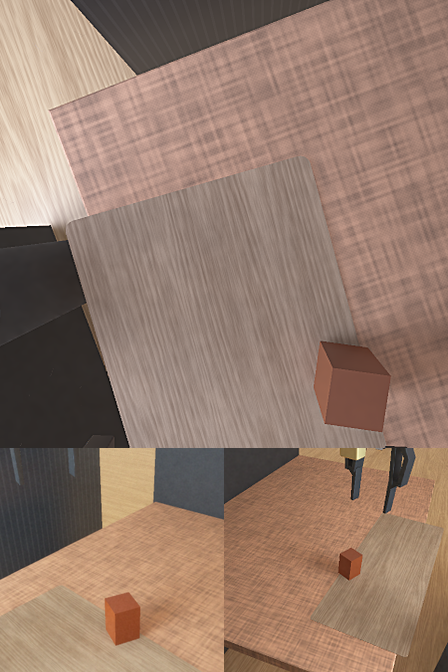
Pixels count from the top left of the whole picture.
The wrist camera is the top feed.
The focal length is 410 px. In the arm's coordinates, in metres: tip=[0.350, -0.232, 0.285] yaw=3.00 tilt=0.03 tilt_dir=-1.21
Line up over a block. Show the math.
Block: at (350, 386)
Going straight down, the gripper lands at: (256, 291)
Offset right in the image: about 0.066 m
Offset up in the image: about -0.052 m
Image right, in the arm's axes = (cos(yaw), sin(yaw)) = (cos(3.00), sin(3.00)) = (-0.990, 0.141)
Image up, in the arm's axes = (-sin(yaw), cos(yaw)) = (-0.141, -0.990)
Move = offset right * image right + offset up * image up = 0.066 * (-0.990, 0.141) + (-0.052) * (-0.141, -0.990) = (-0.058, 0.061) m
New position = tip + move = (0.350, -0.232) + (-0.058, 0.061) = (0.292, -0.171) m
Distance to move = sqrt((-0.058)^2 + 0.061^2) = 0.084 m
Already lined up (within 0.02 m)? 0.084 >= 0.02, so no
